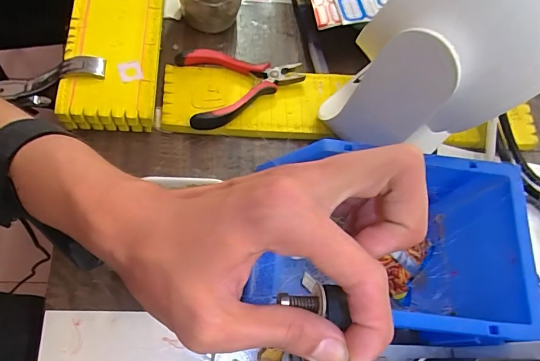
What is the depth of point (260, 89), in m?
0.335
